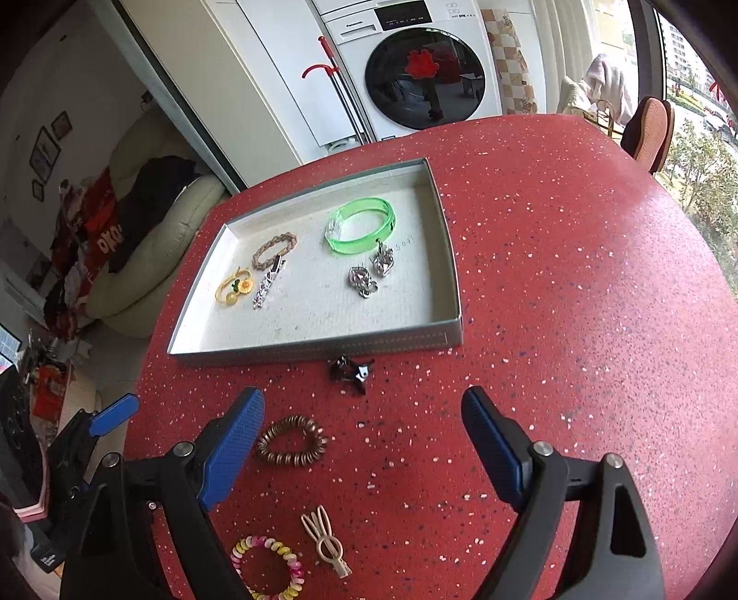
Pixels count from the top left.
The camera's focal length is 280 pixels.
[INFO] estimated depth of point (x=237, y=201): 48.7 centimeters
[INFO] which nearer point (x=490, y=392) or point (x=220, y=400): Point (x=490, y=392)
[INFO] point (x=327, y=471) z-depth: 17.5 centimeters
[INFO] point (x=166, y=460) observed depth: 6.2 centimeters
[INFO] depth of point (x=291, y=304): 26.5 centimeters
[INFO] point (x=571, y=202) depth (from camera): 21.6 centimeters
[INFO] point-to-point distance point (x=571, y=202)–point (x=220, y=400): 40.5 centimeters
